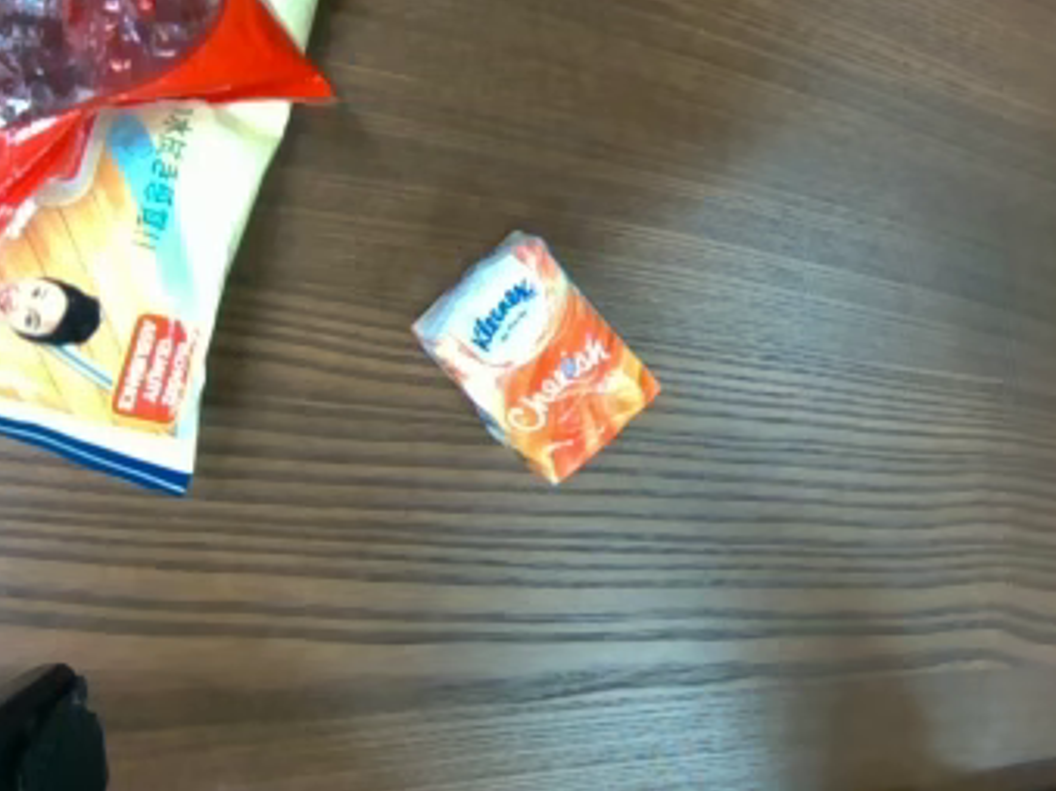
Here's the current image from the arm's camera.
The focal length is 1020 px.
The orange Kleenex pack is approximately 5.0 centimeters in width.
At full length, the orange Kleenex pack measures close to 7.4 centimeters.
